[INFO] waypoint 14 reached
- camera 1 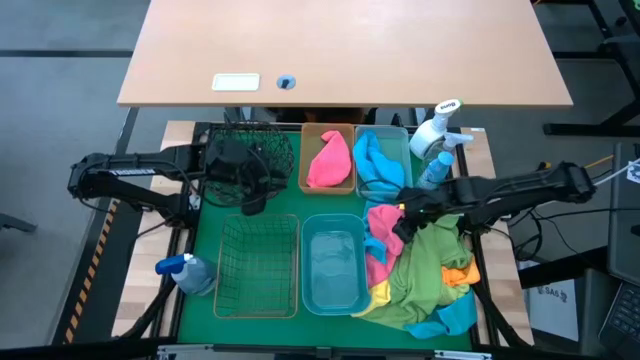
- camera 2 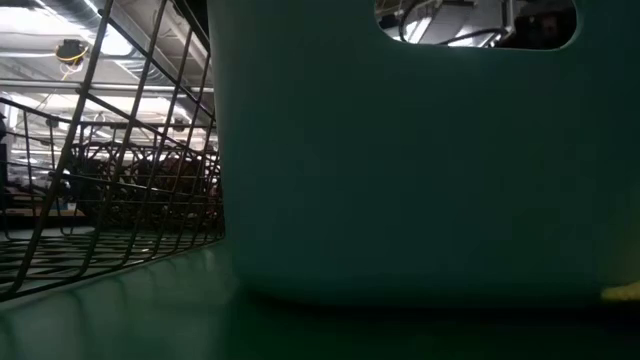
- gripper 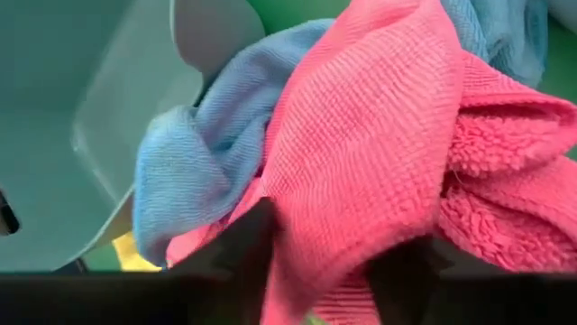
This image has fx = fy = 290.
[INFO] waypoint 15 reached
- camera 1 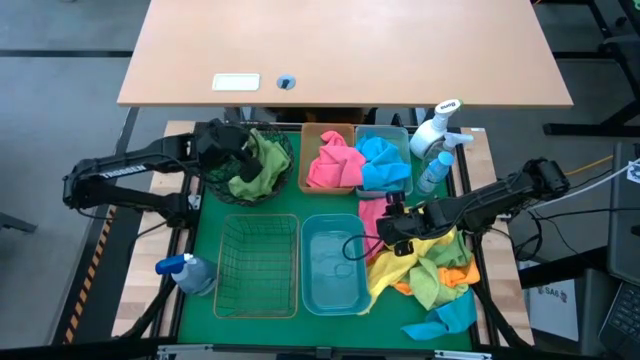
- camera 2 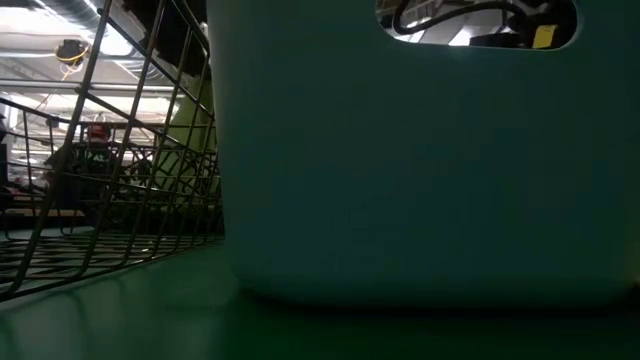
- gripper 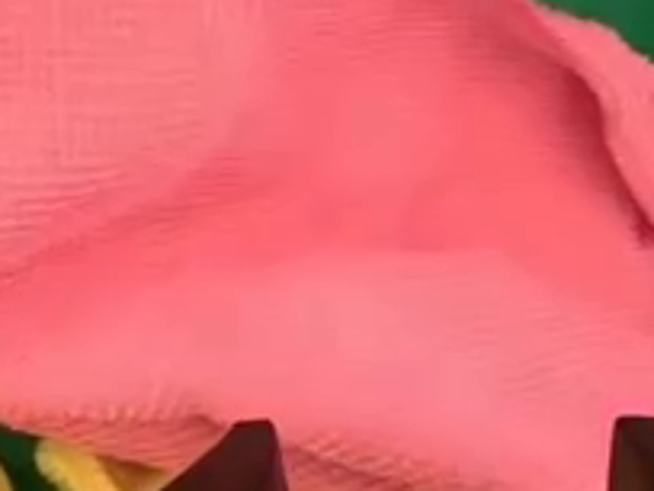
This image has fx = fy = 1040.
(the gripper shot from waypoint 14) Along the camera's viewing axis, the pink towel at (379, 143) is 8.7 centimetres out.
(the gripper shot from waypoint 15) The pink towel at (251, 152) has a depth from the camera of 15.3 centimetres.
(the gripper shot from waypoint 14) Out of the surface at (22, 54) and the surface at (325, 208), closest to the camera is the surface at (325, 208).
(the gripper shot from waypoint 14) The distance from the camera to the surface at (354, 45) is 10.6 centimetres.
